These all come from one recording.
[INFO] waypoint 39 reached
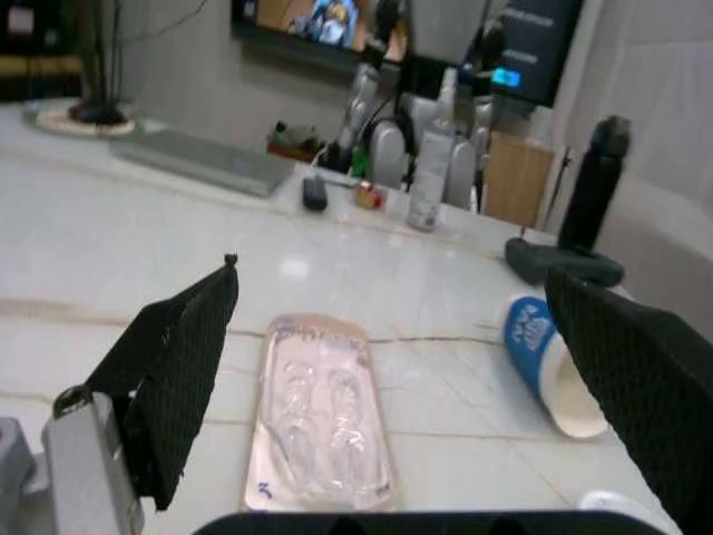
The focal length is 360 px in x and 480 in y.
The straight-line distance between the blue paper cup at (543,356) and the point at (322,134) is 220cm.
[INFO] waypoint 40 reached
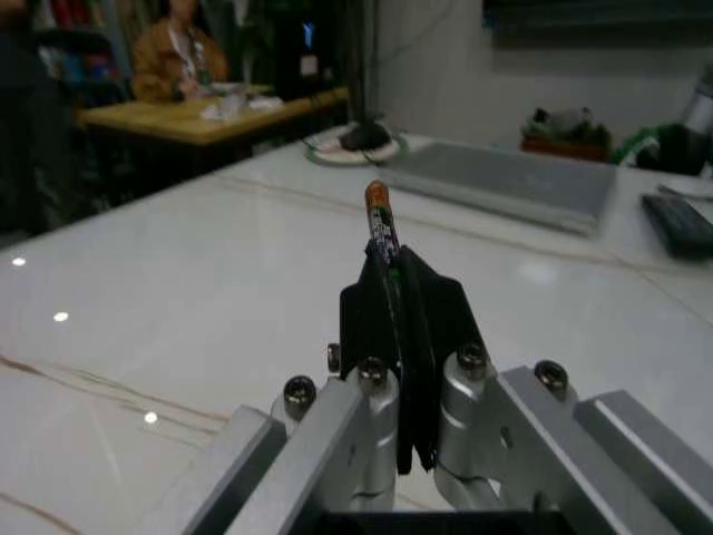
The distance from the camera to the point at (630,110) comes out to 144cm.
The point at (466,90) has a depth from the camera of 183cm.
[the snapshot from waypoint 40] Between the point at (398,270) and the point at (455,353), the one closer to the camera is the point at (455,353).
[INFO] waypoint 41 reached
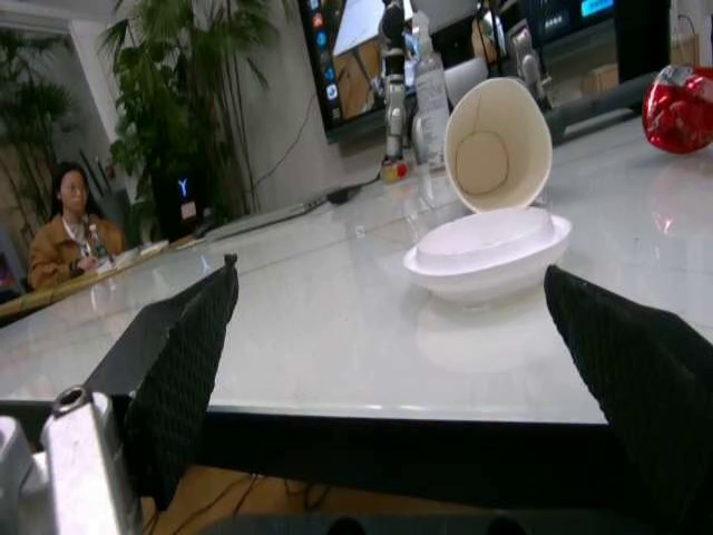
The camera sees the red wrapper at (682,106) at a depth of 27cm.
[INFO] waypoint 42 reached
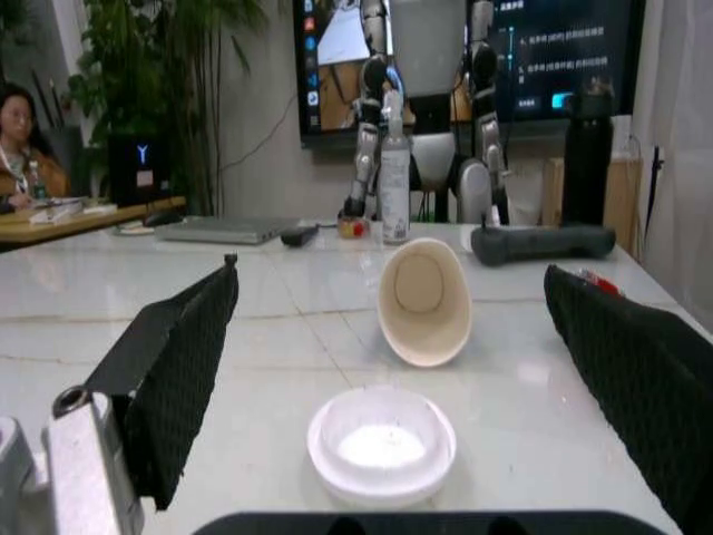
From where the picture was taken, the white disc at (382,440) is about 23cm away.
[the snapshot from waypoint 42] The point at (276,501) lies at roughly 21cm from the camera.
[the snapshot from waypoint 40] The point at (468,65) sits 180cm from the camera.
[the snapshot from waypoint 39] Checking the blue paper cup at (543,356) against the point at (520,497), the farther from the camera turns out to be the blue paper cup at (543,356).
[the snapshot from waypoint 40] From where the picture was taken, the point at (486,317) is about 36cm away.
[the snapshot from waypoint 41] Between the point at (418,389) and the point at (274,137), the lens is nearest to the point at (418,389).
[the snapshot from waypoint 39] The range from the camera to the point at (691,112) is 120cm.
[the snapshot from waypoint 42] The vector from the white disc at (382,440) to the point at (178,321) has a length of 18cm.
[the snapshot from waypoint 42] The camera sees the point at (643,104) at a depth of 174cm.
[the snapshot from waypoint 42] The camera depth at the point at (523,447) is 24cm.
